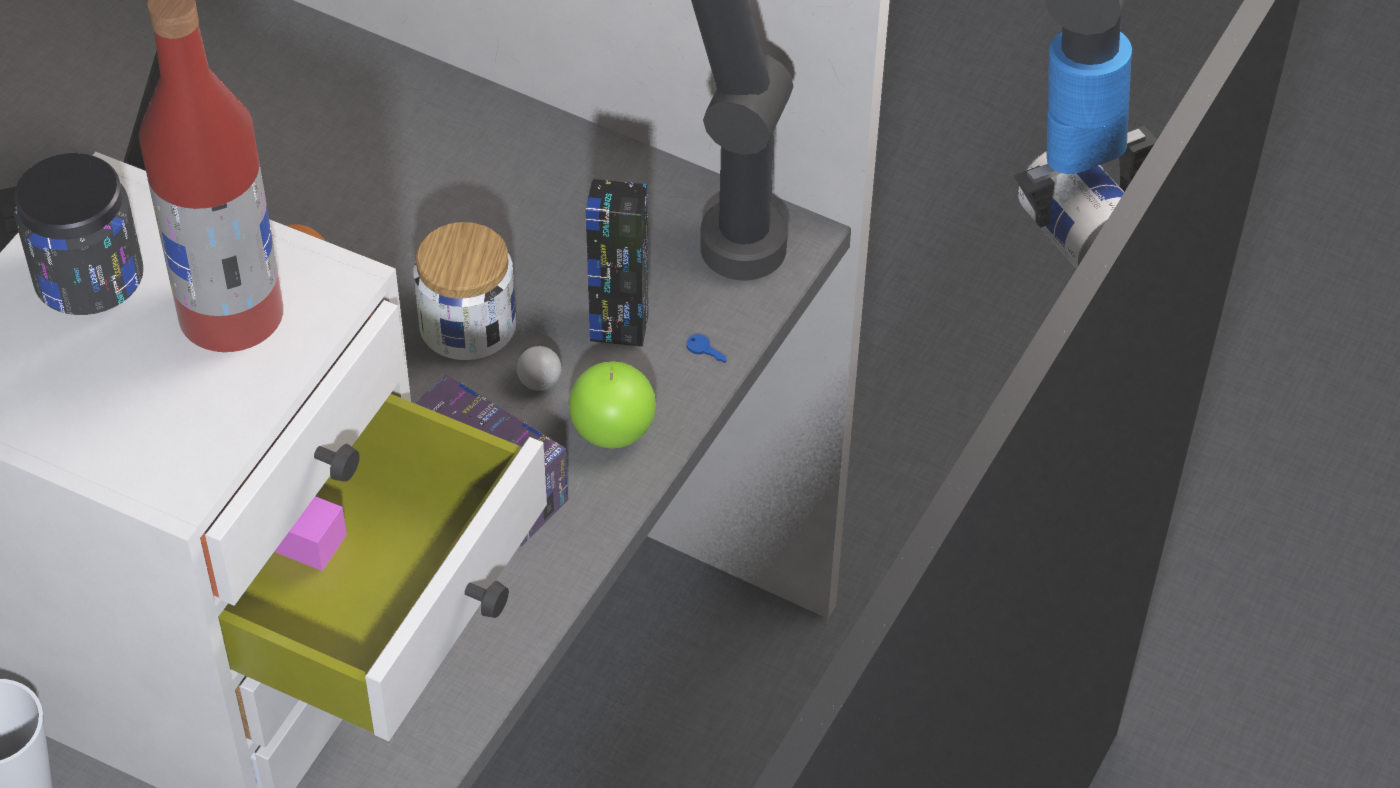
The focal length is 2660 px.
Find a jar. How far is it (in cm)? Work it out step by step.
Location: (78, 234)
Edges: (58, 155), (97, 312)
Span in pixels = sqrt((97 - 58)^2 + (312 - 155)^2) = 162 px
True span: about 11.5 cm
Distance from the camera = focal length * true span / span in pixels = 2660 * 11.5 / 162 = 188.8 cm
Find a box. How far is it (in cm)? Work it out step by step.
Location: (617, 261)
Edges: (587, 263), (647, 263)
Span in pixels = 647 - 587 = 60 px
True span: about 5.3 cm
Distance from the camera = focal length * true span / span in pixels = 2660 * 5.3 / 60 = 235.0 cm
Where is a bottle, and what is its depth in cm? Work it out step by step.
Location: (207, 193)
Edges: (148, 183), (259, 164)
Span in pixels = sqrt((259 - 148)^2 + (183 - 164)^2) = 113 px
True span: about 7.4 cm
Distance from the camera = focal length * true span / span in pixels = 2660 * 7.4 / 113 = 174.2 cm
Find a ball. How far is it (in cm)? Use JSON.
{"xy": [539, 368], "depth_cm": 236.1}
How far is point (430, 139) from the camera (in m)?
2.588
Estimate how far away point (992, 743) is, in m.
2.164
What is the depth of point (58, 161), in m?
1.888
